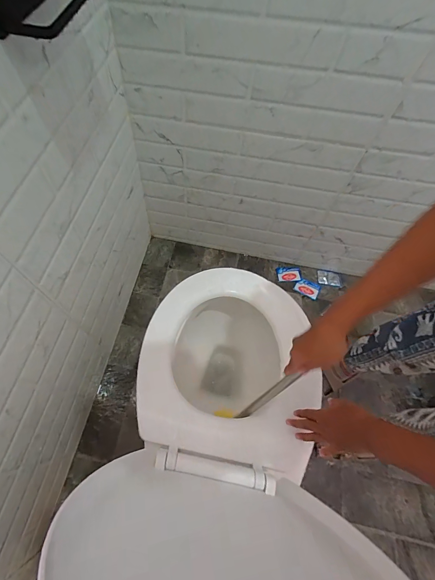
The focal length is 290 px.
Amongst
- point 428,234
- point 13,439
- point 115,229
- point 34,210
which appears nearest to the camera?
point 428,234

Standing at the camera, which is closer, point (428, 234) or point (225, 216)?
point (428, 234)

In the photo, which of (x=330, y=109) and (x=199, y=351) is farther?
(x=199, y=351)

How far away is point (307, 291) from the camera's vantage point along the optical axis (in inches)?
44.91

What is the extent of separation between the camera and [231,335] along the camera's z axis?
784 mm

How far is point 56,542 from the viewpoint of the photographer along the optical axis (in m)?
0.25

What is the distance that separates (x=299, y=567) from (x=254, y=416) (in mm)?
230

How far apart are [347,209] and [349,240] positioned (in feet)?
0.51

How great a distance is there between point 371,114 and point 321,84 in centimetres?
12.6

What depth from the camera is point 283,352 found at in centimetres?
66.6

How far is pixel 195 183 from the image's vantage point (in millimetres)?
870

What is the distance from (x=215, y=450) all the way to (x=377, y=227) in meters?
0.79

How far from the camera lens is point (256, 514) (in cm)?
45.1

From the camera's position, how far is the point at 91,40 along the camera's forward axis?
0.46 meters

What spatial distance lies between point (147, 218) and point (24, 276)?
2.209 feet

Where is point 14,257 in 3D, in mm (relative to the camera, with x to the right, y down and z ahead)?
(-308, -50, 402)

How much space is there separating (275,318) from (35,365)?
1.669 ft

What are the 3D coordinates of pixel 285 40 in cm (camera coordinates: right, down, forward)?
(12.4, -46.9, 52.1)

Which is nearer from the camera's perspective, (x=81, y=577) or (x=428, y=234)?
(x=81, y=577)

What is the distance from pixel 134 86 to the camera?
610mm

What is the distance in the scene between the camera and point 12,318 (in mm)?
433

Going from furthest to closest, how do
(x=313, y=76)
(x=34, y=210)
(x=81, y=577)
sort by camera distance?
(x=313, y=76) → (x=34, y=210) → (x=81, y=577)

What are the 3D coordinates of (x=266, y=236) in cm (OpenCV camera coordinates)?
(17.0, -20.0, 106.2)
